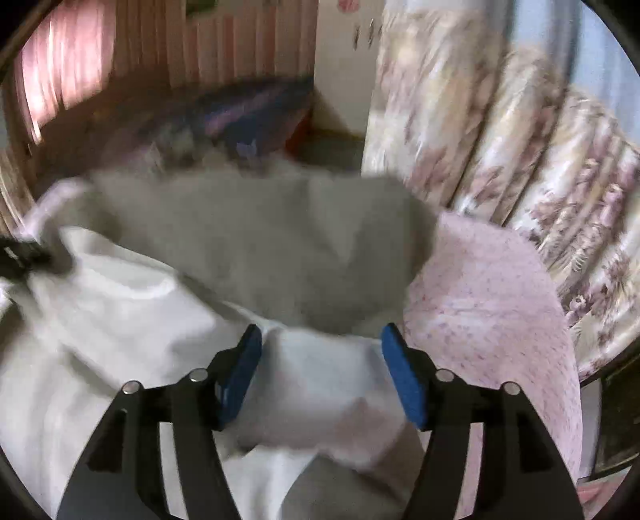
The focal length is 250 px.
How far into the scene is the point at <292, 143>, counting from the camera?
163.6 cm
The point at <335, 143> and the point at <264, 92>: which of them is farther from the lens?
the point at <335, 143>
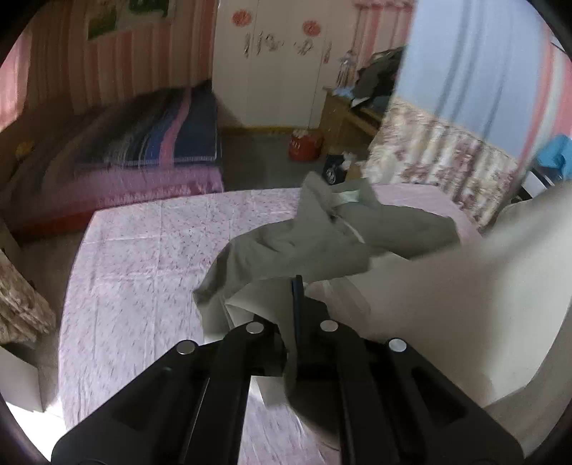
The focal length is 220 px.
How far into the scene is the point at <240, 229>, counting from the camera?
38.7 cm
The point at <172, 147> and the point at <306, 167>: which of them is farther from the lens?
the point at <306, 167>
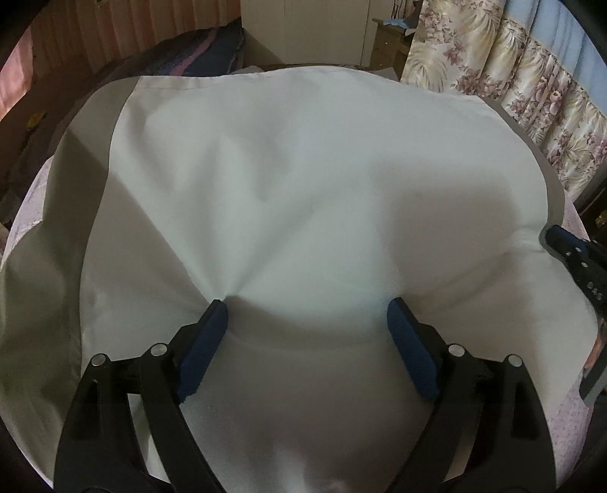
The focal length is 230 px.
How far into the scene is the point at <267, 87>, counting from the camera?
14.5 cm
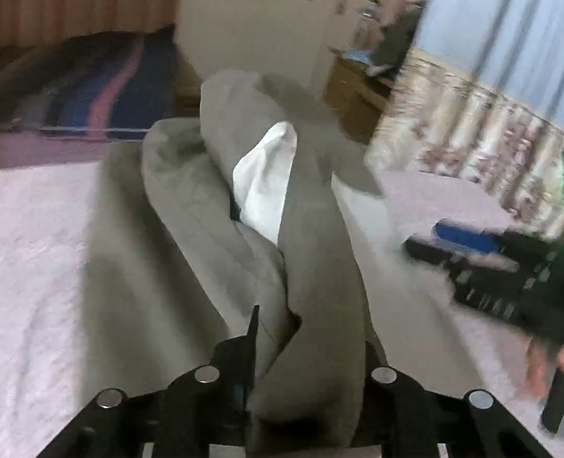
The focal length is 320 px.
How far into the scene is the point at <78, 170>, counting from the camera?
40.3 cm
